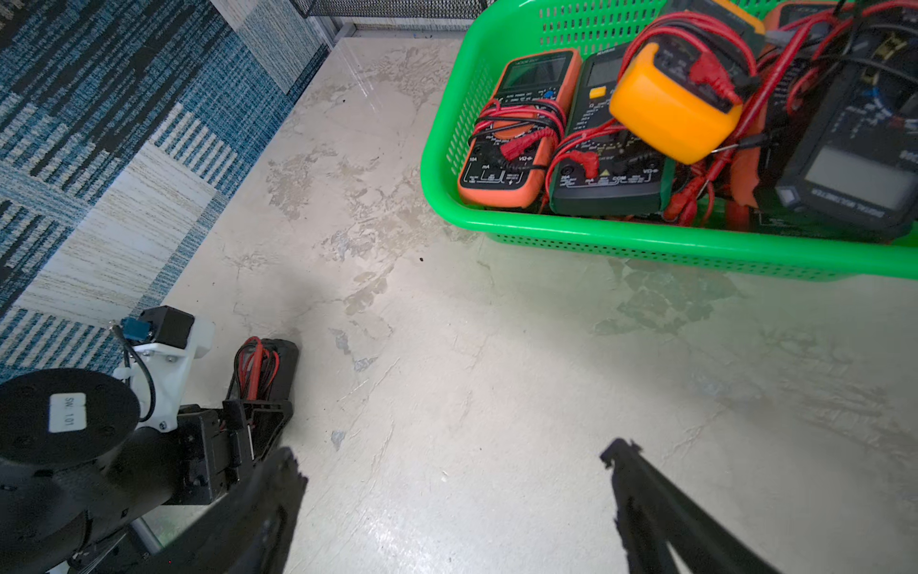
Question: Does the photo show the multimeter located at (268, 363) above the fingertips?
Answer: Yes.

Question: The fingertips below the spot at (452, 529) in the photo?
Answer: No.

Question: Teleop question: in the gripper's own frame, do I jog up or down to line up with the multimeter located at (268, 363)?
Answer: For pointing at the multimeter located at (268, 363), the required vertical shift in the tool frame is down.

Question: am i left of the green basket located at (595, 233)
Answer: yes

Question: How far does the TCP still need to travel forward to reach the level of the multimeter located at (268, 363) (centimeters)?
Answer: To be level with the multimeter located at (268, 363), the gripper must still advance 20.4 cm.

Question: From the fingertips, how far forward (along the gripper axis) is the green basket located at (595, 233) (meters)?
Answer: For the fingertips to be even with the green basket located at (595, 233), the arm must advance 0.152 m.

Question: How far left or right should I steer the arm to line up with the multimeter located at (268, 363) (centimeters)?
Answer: Laterally, the multimeter located at (268, 363) lies away from the gripper tips by 19.6 cm left.

